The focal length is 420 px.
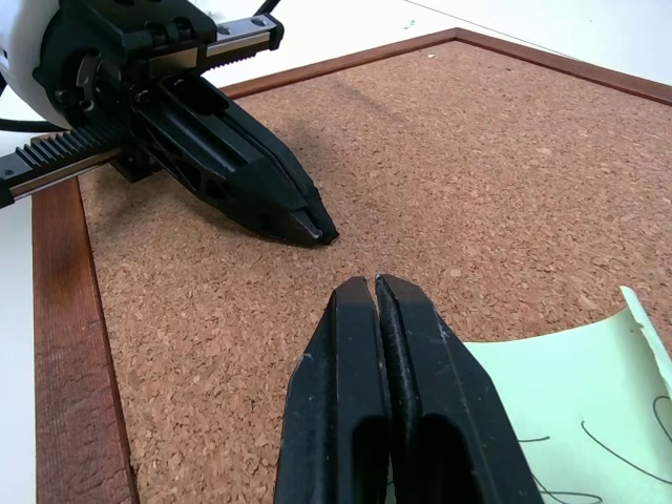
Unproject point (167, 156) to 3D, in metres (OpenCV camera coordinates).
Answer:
(-0.055, -0.032, 0.137)

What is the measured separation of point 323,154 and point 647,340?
0.434 feet

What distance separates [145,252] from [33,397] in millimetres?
53

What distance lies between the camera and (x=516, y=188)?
0.154 meters

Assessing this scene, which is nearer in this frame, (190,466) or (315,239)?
(190,466)

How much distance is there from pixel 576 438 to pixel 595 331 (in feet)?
0.104

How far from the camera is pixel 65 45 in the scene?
0.415 ft

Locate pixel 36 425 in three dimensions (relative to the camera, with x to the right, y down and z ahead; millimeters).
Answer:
(-70, 41, 97)

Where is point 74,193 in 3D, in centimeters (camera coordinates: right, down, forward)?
(-10.7, -2.4, 17.0)

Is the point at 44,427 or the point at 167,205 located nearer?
the point at 44,427

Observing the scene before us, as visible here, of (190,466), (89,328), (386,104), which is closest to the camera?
(190,466)

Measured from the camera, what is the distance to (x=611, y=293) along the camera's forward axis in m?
0.114

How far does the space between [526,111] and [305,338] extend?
0.545 ft

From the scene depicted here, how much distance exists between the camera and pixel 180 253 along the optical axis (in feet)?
0.458

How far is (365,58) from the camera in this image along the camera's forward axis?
0.272 meters

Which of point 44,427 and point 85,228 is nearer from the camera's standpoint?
point 44,427

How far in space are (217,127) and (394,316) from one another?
8.9 cm

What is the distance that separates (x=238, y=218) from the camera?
14.0 centimetres

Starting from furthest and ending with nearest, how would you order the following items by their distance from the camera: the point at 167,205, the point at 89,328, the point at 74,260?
the point at 167,205 → the point at 74,260 → the point at 89,328

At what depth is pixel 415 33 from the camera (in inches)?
14.00

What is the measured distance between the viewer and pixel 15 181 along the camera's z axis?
12.0 centimetres

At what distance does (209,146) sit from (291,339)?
0.221 ft

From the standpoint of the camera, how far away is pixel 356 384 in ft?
0.203
